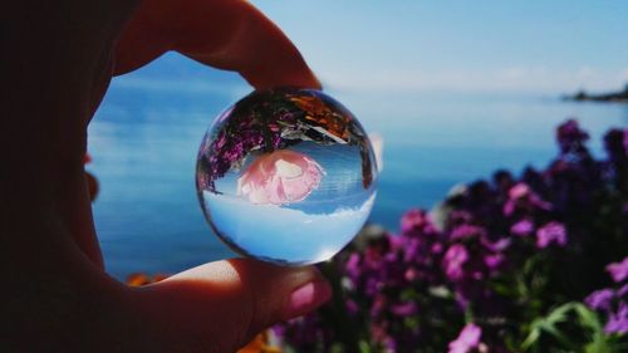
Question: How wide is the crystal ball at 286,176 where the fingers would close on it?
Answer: 50 millimetres.

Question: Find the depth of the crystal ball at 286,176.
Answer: 287 millimetres.

